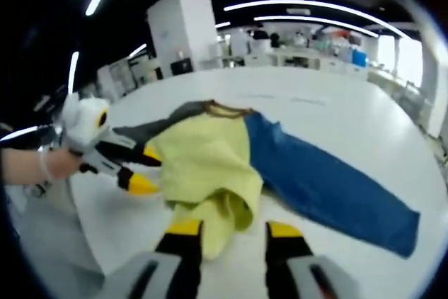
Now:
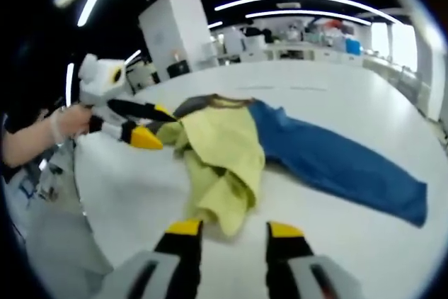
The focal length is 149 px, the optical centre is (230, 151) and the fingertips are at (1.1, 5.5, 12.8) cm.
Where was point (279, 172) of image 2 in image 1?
[268, 195]
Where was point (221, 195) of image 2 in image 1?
[206, 218]
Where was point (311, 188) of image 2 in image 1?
[299, 215]
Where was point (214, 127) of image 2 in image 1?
[207, 137]
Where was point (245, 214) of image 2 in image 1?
[232, 234]
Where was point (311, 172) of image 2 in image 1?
[301, 198]
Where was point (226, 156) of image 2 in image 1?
[216, 173]
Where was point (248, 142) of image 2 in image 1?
[240, 158]
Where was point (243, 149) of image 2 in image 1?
[234, 165]
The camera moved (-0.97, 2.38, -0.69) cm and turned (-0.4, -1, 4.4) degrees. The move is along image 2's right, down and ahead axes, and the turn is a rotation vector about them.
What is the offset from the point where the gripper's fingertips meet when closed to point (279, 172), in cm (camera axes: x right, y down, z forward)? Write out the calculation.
Same point in image 1: (268, 195)
Lens distortion: too large to triangulate
Depth by eye ≈ 19.5 cm
Right of the camera ≈ 6.6 cm
Down from the camera ≈ 2.8 cm
From the fingertips = (right, down, depth) - fingertips = (6.6, 2.8, 19.5) - (1.1, 5.5, 12.8) = (5.5, -2.7, 6.7) cm
Is that point where the fingertips would close? no
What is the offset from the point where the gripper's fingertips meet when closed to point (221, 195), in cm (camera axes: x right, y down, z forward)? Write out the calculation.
Same point in image 1: (206, 218)
Lens distortion: too large to triangulate
Depth by eye ≈ 15.1 cm
Right of the camera ≈ -1.0 cm
Down from the camera ≈ 4.6 cm
From the fingertips = (right, down, depth) - fingertips = (-1.0, 4.6, 15.1) - (1.1, 5.5, 12.8) = (-2.1, -0.9, 2.3) cm
Is that point where the fingertips would close? no
